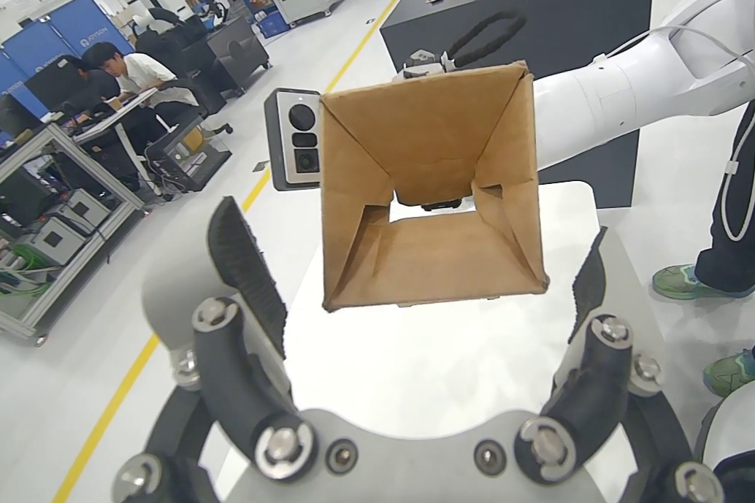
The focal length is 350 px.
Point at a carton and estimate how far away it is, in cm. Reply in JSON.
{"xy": [458, 134], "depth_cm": 13.7}
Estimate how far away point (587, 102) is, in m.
0.361
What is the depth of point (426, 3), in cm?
108.2
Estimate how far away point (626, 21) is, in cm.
89.1
